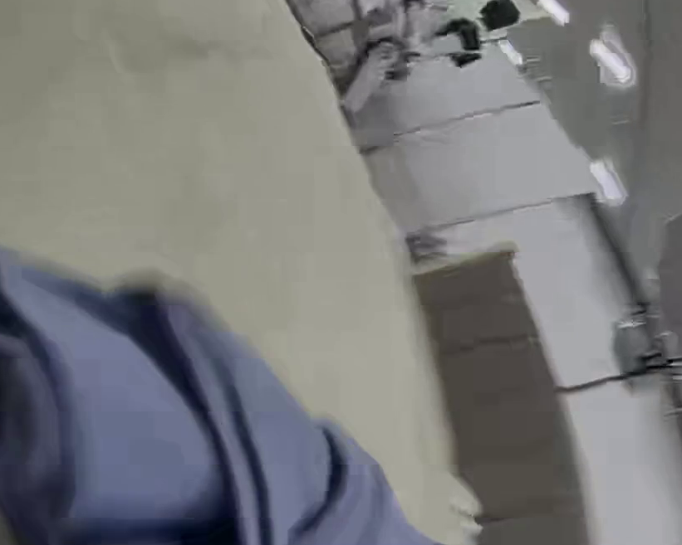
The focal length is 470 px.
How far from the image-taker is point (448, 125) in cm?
361.7

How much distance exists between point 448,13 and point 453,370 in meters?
2.063

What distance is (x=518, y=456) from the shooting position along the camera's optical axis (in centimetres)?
115.3

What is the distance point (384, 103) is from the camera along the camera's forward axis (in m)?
4.015

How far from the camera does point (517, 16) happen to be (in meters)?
2.439

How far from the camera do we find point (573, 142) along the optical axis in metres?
3.129

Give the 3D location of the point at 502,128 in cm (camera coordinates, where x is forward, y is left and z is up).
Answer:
(341.4, -124.1, 108.4)

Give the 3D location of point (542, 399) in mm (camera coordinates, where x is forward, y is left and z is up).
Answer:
(1221, -570, -318)

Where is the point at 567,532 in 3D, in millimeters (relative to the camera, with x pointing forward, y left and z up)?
(995, -608, -597)

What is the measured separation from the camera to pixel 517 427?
3.932ft

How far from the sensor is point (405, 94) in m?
3.979

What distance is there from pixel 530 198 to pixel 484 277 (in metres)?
1.729

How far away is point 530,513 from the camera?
3.466ft

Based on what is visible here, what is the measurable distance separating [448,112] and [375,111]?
647 millimetres

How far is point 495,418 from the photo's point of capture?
1.233 meters
